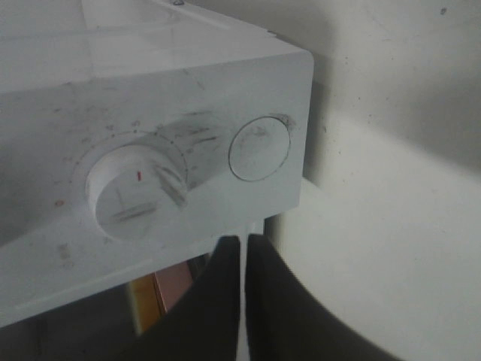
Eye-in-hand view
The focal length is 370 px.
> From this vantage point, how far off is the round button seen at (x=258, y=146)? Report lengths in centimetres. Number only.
18.1
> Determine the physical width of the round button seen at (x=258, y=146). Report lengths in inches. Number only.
1.3
